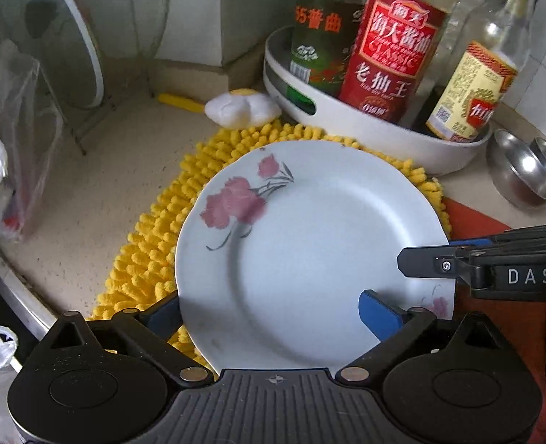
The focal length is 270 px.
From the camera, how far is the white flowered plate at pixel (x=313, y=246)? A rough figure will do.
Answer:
It's roughly 162 mm from the lens.
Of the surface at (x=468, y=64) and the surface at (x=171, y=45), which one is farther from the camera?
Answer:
Farther: the surface at (x=171, y=45)
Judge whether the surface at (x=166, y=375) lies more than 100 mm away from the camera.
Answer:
no
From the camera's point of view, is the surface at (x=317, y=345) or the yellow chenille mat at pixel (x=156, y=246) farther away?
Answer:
The yellow chenille mat at pixel (x=156, y=246), I'd say.
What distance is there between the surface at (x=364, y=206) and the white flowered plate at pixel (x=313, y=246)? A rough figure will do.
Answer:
Around 45 mm.
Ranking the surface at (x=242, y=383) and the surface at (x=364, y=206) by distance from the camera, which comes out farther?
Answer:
The surface at (x=364, y=206).
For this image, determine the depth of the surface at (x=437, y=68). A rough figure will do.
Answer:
It's 185 mm away.
